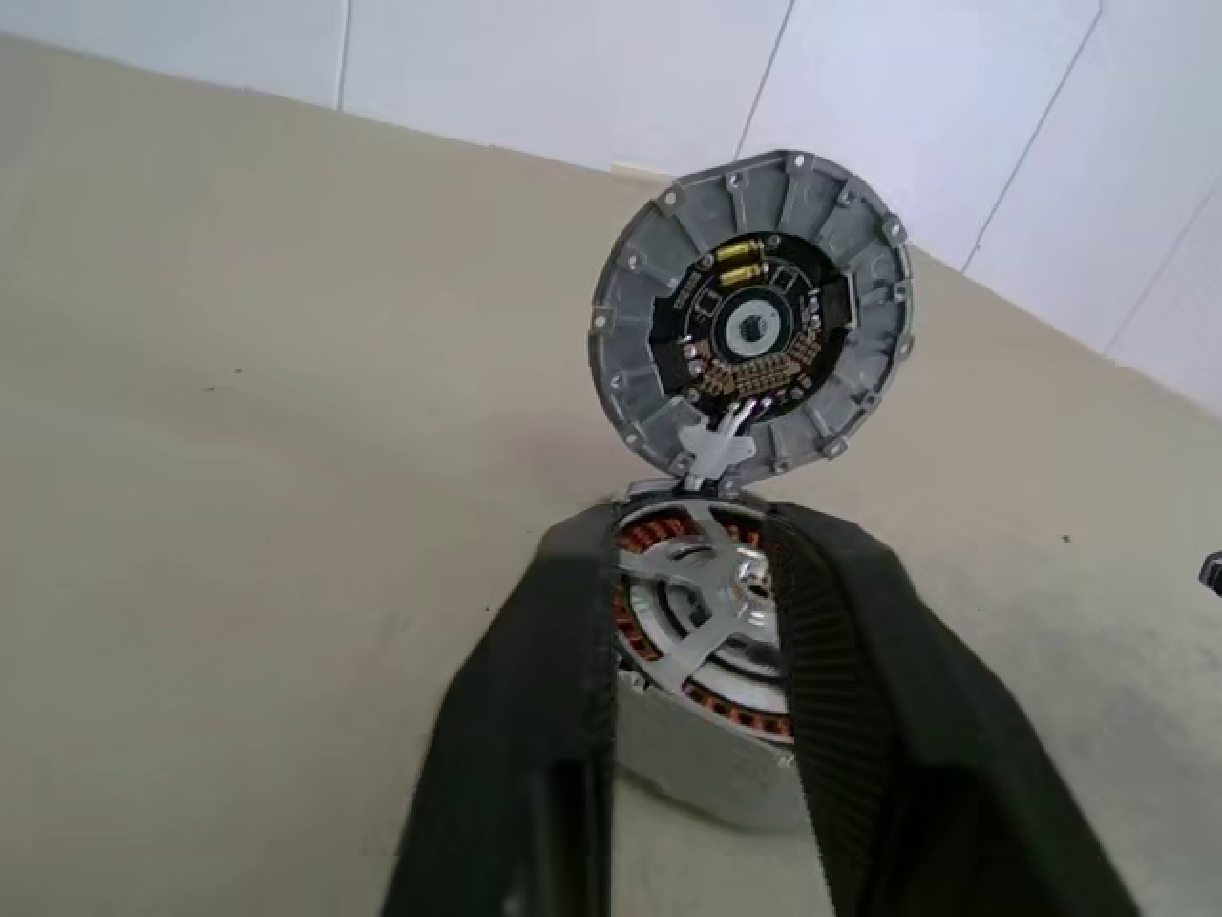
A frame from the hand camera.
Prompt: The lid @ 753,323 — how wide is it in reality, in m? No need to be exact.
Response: Approx. 0.09 metres.

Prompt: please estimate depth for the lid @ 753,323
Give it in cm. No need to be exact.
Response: Approx. 20 centimetres.

